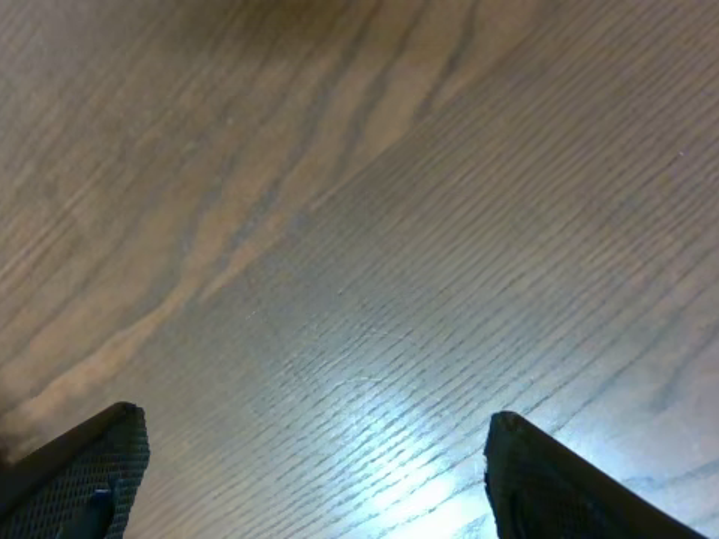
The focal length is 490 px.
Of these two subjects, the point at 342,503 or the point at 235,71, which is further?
the point at 342,503

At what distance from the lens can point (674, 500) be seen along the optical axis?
0.253 metres

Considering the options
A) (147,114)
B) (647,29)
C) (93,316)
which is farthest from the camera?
(93,316)

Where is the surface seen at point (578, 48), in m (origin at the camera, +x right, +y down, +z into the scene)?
(0.095, -0.097, 0.221)

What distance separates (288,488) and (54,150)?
224 millimetres

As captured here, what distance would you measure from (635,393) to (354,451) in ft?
0.462

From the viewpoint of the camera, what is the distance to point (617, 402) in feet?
0.808

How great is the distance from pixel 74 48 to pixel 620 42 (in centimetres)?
26.0

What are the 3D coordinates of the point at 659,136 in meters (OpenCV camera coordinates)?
(0.131, -0.058, 0.225)

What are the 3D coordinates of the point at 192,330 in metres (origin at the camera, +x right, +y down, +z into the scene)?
(-0.091, 0.033, 0.256)

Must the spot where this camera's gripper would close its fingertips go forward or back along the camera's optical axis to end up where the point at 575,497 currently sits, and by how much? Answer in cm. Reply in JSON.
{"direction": "back", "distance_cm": 2.7}

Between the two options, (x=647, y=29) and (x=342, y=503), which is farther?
(x=342, y=503)

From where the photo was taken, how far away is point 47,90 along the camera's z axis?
0.785 feet

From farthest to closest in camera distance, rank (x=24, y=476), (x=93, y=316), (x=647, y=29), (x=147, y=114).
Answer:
(x=93, y=316) → (x=147, y=114) → (x=647, y=29) → (x=24, y=476)

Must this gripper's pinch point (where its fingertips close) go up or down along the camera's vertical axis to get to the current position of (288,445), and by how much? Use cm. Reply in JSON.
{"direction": "down", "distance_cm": 6.2}

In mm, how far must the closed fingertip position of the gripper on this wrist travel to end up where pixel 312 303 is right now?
156

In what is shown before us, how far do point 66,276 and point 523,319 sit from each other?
243mm

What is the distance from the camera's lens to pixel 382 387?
0.253m

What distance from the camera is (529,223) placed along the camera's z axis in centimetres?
23.5

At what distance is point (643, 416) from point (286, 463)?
0.593ft

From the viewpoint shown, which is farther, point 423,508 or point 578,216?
point 423,508

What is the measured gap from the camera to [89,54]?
0.235 m

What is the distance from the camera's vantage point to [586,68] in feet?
0.727

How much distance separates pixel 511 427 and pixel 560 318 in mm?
167

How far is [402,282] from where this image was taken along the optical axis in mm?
243

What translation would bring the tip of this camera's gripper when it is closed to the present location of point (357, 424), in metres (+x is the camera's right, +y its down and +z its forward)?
(0.008, 0.047, 0.163)

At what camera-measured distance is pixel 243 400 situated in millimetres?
261
